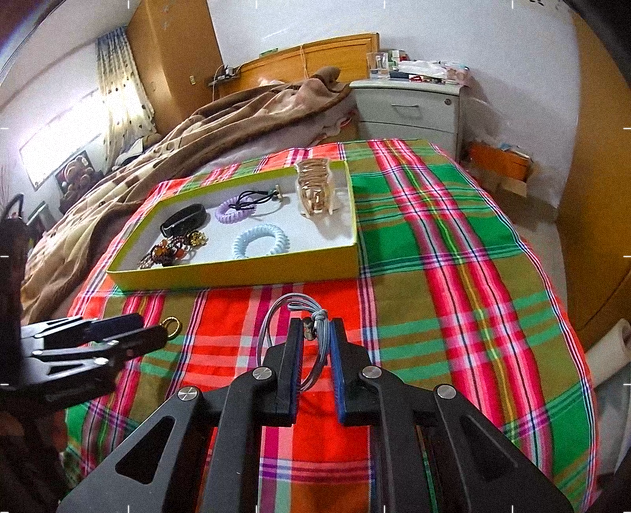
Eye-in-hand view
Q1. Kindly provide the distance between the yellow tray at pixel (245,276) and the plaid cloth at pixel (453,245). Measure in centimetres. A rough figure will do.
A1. 18 centimetres

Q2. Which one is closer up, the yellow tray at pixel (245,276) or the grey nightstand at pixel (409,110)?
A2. The yellow tray

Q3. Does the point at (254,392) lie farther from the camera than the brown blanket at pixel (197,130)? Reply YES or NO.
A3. NO

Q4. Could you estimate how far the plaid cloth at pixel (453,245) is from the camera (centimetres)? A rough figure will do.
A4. 18 centimetres

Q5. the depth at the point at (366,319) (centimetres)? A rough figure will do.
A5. 16 centimetres

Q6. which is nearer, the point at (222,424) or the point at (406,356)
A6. The point at (222,424)

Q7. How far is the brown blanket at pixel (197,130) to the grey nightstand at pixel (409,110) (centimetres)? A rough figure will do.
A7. 94 centimetres

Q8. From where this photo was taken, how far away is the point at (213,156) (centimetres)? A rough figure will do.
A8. 56 centimetres

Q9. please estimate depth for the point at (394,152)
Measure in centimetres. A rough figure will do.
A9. 33 centimetres

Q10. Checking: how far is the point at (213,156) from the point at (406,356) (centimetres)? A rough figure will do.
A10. 63 centimetres

